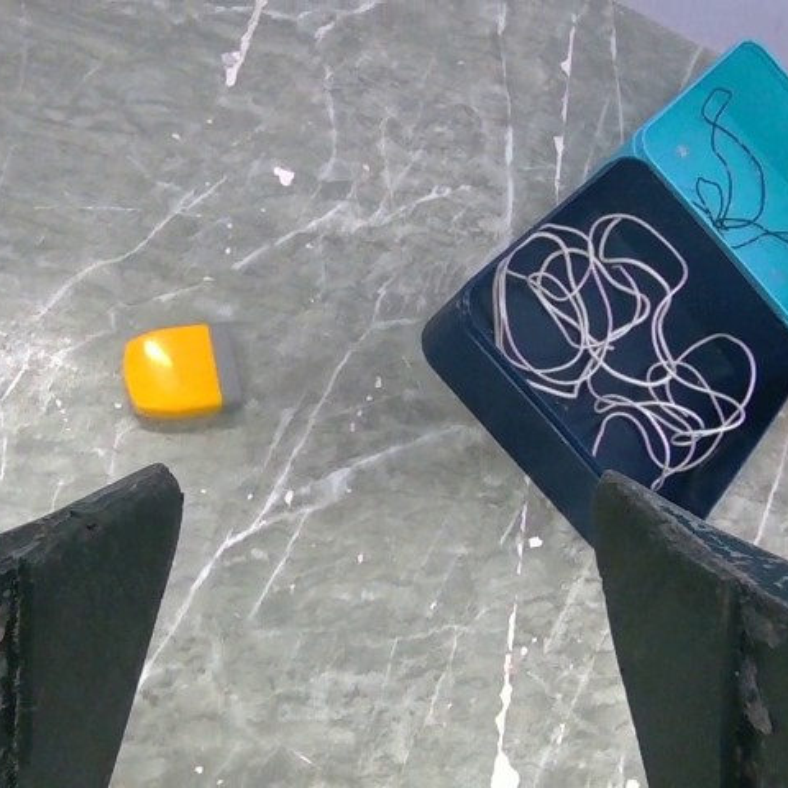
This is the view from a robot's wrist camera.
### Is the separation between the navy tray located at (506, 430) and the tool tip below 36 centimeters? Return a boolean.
True

